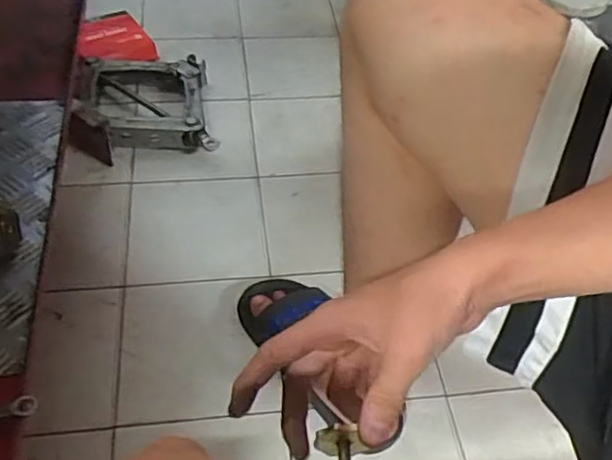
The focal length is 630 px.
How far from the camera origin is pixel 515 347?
0.440 meters

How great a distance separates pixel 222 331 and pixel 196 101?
1.323 feet

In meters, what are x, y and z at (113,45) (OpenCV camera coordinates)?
(-0.340, -0.325, 1.109)

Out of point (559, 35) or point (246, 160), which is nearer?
point (559, 35)

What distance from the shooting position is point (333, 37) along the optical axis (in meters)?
1.260

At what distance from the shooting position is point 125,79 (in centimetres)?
105.6

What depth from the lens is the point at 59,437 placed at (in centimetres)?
69.4

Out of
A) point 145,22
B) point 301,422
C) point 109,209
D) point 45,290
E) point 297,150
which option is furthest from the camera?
point 145,22

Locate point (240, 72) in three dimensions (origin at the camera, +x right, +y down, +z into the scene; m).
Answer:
(-0.118, -0.285, 1.137)

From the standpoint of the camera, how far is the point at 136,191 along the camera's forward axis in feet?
3.079

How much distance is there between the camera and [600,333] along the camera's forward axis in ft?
1.284

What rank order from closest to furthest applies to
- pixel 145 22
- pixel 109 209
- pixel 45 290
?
pixel 45 290
pixel 109 209
pixel 145 22

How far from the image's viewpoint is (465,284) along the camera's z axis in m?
0.349

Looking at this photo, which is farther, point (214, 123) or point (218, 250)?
point (214, 123)

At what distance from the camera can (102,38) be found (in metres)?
1.118

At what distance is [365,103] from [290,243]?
451mm

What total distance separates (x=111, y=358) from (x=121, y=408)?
0.220ft

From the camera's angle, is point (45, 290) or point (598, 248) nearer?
point (598, 248)

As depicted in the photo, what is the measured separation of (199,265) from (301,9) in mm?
680

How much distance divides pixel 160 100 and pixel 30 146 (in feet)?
1.192

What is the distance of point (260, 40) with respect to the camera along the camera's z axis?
48.39 inches

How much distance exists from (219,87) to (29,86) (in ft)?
1.222

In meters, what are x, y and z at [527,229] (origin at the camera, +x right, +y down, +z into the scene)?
(0.126, 0.000, 0.357)
